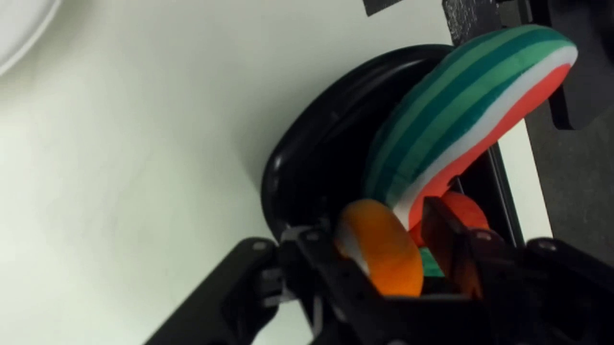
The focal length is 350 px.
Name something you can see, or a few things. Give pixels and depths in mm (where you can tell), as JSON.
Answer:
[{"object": "red plushie", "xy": [465, 211]}, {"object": "orange plushie", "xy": [383, 244], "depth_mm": 152}, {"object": "black plate", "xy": [277, 165], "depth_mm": 161}, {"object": "striped watermelon plushie", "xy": [431, 112], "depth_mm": 157}]

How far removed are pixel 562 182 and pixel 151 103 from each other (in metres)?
2.169

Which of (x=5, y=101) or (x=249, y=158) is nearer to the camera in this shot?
(x=5, y=101)

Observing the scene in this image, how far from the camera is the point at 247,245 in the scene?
0.117 metres

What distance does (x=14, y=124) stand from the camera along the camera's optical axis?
14.0 cm

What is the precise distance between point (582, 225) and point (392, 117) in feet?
7.741

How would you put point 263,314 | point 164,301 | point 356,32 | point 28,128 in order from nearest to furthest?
1. point 263,314
2. point 28,128
3. point 164,301
4. point 356,32

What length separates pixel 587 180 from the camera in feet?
6.325

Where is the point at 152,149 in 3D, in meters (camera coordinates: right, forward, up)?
(-0.072, 0.163, 0.011)

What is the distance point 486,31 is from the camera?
24.8 cm

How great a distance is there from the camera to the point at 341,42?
0.651ft

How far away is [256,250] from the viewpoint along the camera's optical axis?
0.375ft

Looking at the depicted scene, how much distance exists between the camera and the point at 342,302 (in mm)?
86

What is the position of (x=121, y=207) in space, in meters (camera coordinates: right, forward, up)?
(-0.085, 0.161, -0.015)

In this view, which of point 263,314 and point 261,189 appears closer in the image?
point 263,314

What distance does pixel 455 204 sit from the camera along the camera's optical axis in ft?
0.654

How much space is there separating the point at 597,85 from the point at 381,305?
396 mm

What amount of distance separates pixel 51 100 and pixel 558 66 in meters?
0.218
